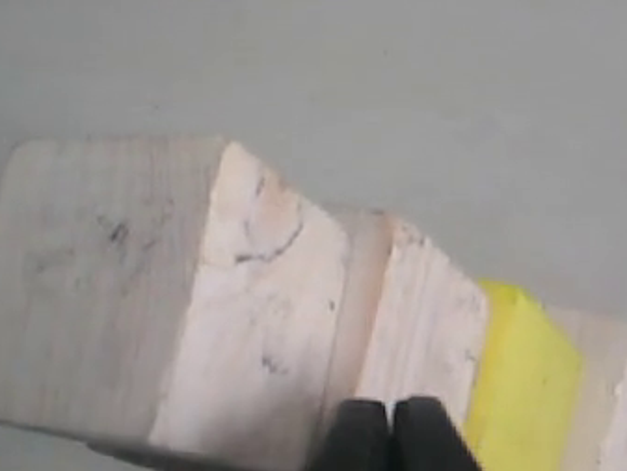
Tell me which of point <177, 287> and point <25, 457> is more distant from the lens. Point <25, 457>.
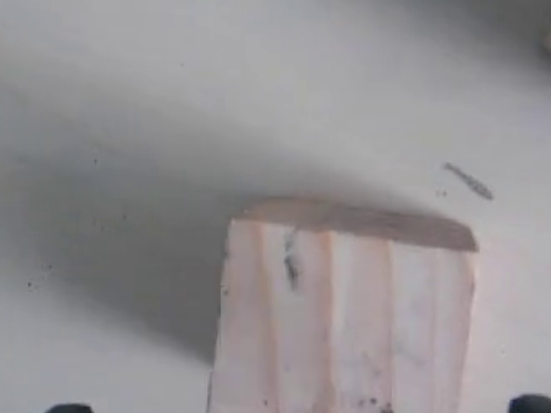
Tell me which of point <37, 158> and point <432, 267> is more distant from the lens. Point <37, 158>.
